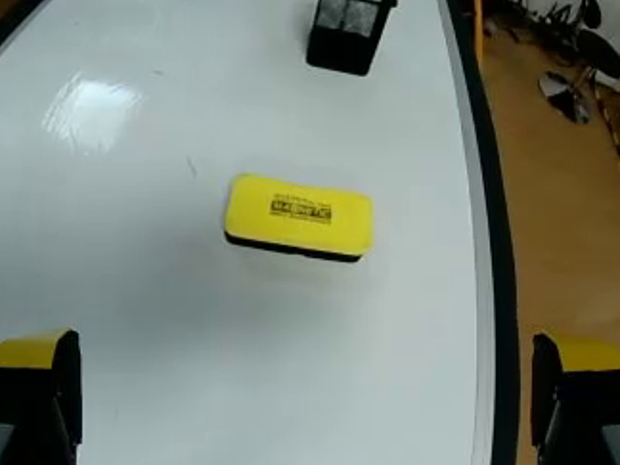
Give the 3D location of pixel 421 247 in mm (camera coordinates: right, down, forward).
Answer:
(94, 15, 333)

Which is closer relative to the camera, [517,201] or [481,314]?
[481,314]

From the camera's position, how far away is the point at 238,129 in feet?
1.177

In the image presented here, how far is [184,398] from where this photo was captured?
0.251 meters

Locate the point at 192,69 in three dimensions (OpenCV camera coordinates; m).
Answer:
(-0.125, -0.167, 0.385)

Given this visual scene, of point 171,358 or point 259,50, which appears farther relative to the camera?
point 259,50

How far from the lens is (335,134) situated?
375 millimetres

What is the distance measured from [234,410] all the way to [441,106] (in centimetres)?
36.6

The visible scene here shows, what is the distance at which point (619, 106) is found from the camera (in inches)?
75.12

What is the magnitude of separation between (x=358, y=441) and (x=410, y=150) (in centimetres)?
26.7

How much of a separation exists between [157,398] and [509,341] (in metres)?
0.278

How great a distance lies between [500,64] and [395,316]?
6.695 feet

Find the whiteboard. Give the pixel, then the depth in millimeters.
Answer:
[127, 177], 318 millimeters

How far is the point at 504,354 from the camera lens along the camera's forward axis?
0.301 meters

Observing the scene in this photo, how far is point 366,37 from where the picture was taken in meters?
0.373

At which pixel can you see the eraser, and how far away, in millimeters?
(297, 219), 299 millimeters

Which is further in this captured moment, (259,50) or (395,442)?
(259,50)

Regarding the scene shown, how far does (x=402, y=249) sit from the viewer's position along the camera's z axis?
329mm

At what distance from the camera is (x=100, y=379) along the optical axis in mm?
244
